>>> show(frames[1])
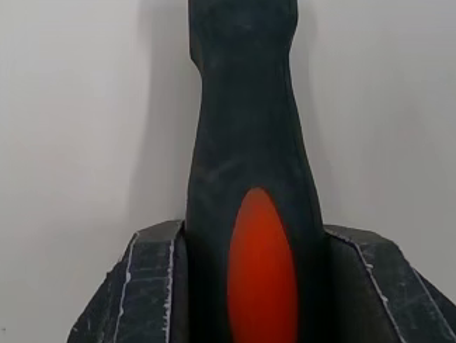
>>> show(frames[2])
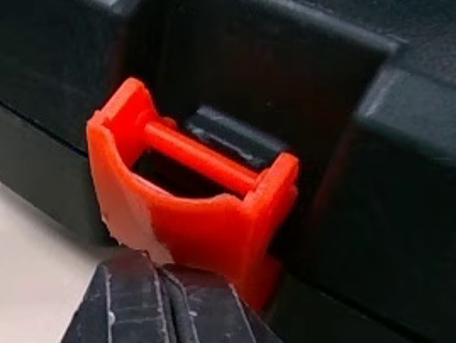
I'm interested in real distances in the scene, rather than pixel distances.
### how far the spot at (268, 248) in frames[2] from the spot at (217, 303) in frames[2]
0.016 metres

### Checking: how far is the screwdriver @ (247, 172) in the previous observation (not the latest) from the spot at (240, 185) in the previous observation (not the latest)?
0.003 metres

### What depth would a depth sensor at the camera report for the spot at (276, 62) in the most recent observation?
0.097 metres

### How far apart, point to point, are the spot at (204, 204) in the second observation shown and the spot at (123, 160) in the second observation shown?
0.017 metres

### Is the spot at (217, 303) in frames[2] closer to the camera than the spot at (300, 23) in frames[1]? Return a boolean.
True

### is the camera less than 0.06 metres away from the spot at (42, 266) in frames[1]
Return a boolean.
False

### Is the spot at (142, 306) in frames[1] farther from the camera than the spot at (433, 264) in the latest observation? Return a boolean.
False

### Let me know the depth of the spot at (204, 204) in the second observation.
0.088 metres

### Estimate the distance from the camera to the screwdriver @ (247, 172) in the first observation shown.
0.095 metres

